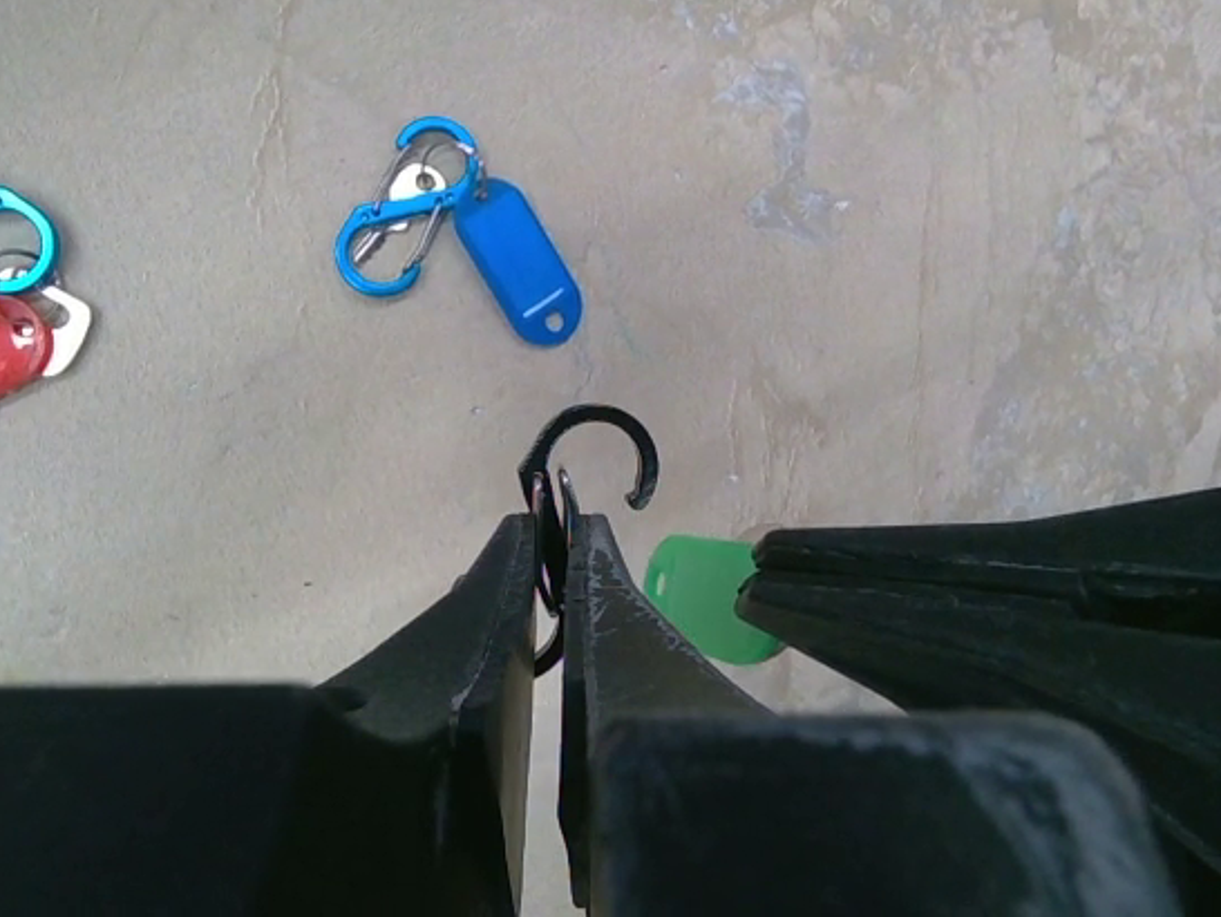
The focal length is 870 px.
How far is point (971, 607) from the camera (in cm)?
11.1
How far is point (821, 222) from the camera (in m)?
0.277
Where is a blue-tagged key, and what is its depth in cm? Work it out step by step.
Location: (508, 244)
Endpoints: (476, 191), (564, 338)
Size in pixels = √((564 - 476)² + (338 - 191)²) = 171 px
Real size ≈ 4.7 cm
Depth = focal length × real size / size in pixels = 870 × 4.7 / 171 = 23.9 cm
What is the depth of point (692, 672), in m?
0.081
